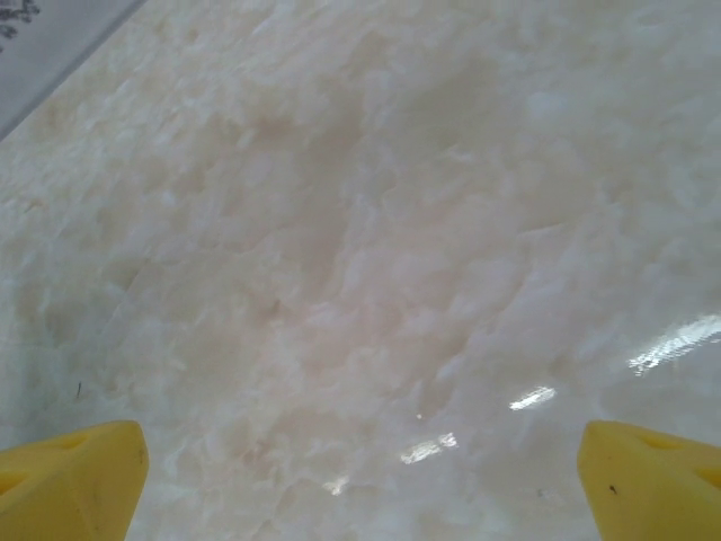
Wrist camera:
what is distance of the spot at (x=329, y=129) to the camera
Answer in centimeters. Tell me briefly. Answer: Relative to the camera, the spot at (x=329, y=129) sits at a depth of 29.2 centimeters.
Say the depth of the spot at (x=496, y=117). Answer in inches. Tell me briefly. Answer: The spot at (x=496, y=117) is at a depth of 9.8 inches.
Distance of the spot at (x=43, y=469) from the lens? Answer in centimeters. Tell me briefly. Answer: From where the picture was taken, the spot at (x=43, y=469) is about 7.0 centimeters away.
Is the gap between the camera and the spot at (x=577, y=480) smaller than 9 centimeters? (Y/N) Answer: N
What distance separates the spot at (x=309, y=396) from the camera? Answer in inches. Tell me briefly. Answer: In this image, the depth of the spot at (x=309, y=396) is roughly 10.1 inches.
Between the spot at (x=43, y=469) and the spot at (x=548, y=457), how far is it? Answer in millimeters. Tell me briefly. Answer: The straight-line distance between the spot at (x=548, y=457) and the spot at (x=43, y=469) is 198 millimeters.
